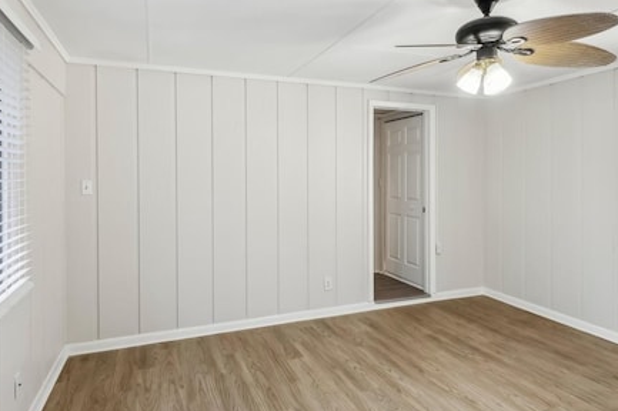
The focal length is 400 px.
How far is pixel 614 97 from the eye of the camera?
10.7 feet

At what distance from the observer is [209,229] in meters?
3.63

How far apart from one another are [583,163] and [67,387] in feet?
14.6

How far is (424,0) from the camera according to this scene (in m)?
2.10

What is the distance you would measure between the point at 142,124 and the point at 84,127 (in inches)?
16.4

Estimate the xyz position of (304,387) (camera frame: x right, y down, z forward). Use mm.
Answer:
(-22, 1196, 2720)

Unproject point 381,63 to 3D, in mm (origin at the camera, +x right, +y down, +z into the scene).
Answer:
(620, -1203, 3311)

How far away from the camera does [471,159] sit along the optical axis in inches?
182

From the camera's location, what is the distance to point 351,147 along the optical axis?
409 centimetres

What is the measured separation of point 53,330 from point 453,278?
3824 mm

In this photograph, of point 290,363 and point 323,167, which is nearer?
point 290,363

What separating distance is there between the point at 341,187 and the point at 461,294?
1943mm

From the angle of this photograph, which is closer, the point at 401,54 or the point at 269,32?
the point at 269,32

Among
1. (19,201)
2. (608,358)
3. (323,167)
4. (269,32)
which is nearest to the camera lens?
(19,201)

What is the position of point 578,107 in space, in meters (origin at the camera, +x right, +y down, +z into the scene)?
(2.47, -0.90, 3.55)

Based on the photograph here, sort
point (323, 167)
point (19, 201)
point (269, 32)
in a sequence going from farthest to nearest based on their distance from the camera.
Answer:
1. point (323, 167)
2. point (269, 32)
3. point (19, 201)

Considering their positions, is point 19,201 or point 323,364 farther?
point 323,364

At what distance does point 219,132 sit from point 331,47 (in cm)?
130

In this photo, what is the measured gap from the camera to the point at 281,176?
3.84m

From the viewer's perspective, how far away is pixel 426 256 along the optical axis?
4.57 metres

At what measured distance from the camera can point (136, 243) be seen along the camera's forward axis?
3416 millimetres

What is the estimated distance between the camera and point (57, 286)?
2923 mm

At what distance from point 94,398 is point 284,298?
174cm
